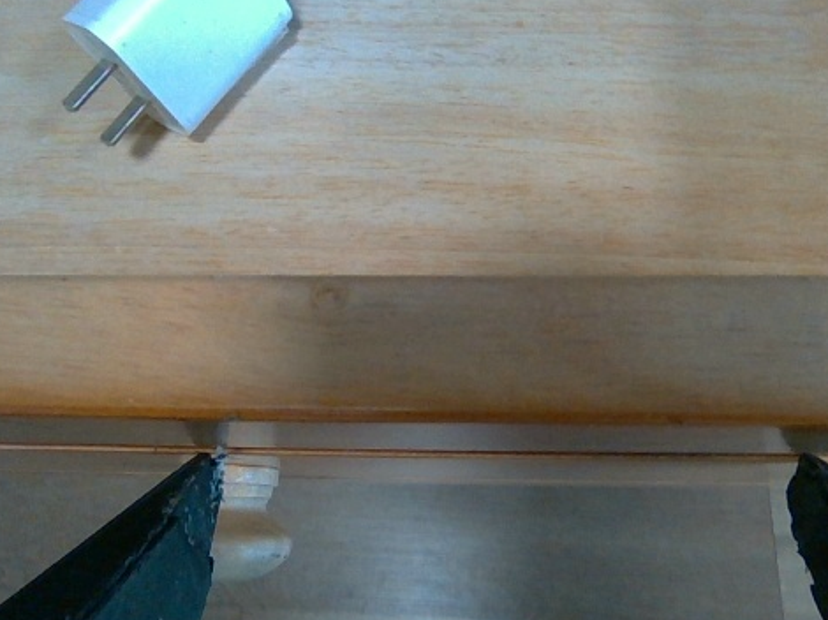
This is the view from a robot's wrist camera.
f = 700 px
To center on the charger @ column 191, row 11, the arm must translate left.
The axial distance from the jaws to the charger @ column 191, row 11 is 102 mm.
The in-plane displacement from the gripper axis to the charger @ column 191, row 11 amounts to 65 mm to the left and 49 mm up.
